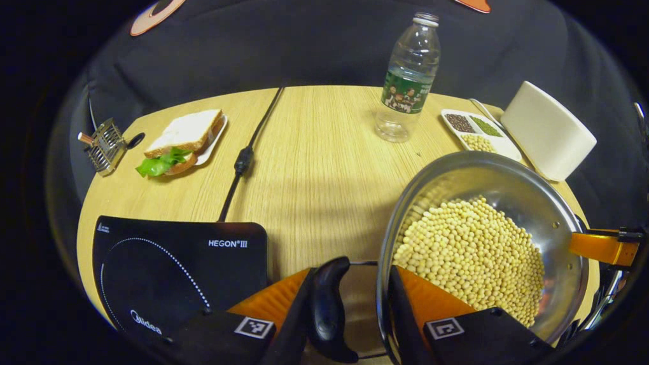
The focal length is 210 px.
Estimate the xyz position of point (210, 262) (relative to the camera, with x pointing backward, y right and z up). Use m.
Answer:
(-0.116, -0.083, -0.062)

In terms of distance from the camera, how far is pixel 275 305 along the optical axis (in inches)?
3.39

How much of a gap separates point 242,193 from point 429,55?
0.931 ft

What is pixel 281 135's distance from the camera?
28.3 cm

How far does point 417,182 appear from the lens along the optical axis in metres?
0.14

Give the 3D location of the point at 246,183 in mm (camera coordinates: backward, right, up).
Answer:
(-222, -91, -1)

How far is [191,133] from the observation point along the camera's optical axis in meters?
0.23

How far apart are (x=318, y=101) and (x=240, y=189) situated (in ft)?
0.80

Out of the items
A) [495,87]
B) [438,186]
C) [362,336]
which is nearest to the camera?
[362,336]

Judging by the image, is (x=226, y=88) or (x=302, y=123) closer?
(x=302, y=123)

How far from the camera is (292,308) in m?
0.08

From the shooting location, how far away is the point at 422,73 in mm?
186

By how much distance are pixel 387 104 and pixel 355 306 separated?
26.4cm

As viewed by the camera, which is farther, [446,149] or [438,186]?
[446,149]

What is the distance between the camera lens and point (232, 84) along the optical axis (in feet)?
1.48

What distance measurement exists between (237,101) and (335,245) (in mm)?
386

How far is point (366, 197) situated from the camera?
210 millimetres

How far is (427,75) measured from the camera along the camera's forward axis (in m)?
0.19

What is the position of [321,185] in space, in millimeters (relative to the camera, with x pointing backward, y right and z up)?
(-221, -4, -4)

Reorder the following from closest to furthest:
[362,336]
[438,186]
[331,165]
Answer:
[362,336], [438,186], [331,165]

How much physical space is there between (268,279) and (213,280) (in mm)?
41

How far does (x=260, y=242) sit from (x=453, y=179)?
6.95 inches

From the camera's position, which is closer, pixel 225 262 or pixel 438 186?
pixel 225 262
